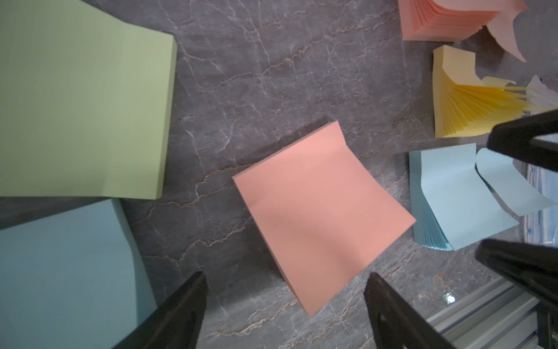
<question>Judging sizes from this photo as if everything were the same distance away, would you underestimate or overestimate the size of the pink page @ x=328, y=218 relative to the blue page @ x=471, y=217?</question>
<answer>overestimate</answer>
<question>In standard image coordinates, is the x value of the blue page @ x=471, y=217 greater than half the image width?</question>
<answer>yes</answer>
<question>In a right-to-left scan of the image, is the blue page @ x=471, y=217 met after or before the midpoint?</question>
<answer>before</answer>
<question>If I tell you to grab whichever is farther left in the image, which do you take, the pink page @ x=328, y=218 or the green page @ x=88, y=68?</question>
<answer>the green page</answer>
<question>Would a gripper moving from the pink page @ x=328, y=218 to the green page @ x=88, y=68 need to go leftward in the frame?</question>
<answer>yes</answer>
